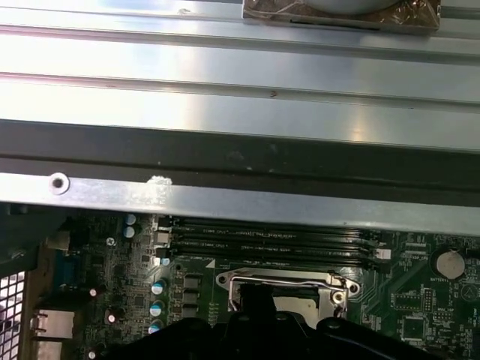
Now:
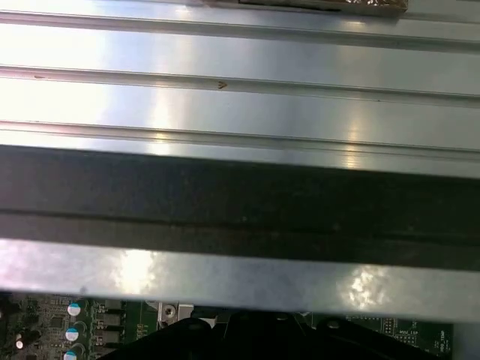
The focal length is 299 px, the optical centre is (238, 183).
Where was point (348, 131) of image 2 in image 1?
[386, 135]
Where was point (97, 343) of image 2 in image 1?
[174, 319]
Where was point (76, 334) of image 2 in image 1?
[158, 310]
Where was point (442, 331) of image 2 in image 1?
[475, 309]
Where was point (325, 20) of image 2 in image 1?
[365, 38]
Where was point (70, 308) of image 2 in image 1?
[153, 288]
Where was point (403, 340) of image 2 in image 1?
[441, 317]
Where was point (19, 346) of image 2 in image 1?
[111, 319]
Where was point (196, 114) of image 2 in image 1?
[253, 119]
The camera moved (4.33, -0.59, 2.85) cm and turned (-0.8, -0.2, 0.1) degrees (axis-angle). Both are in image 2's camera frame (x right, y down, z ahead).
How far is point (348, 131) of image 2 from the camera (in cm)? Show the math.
Same point in image 1: (386, 135)
Lens distortion: small
Without the rotation = (386, 135) rotated by (0.8, 0.2, -0.1) degrees = (388, 130)
Disparity in x = 388 − 348 = 40 px
Pixels from centre = 388 − 238 = 150 px
Depth = (focal length × move right − pixels from centre × move ahead) ÷ disparity = (299 × 4.33 − 150 × 2.85) ÷ 40 = (1294.67 − 427.5) ÷ 40 = 867.17 ÷ 40 = 21.7 cm
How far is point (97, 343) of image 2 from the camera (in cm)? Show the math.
Same point in image 1: (174, 319)
Lens distortion: small
Without the rotation = (174, 319) rotated by (0.8, 0.2, -0.1) degrees = (176, 314)
Disparity in x = 176 − 97 = 79 px
Pixels from centre = 176 − 238 = -62 px
Depth = (focal length × move right − pixels from centre × move ahead) ÷ disparity = (299 × 4.33 − (-62) × 2.85) ÷ 79 = (1294.67 − (-176.7)) ÷ 79 = 1471.37 ÷ 79 = 18.6 cm
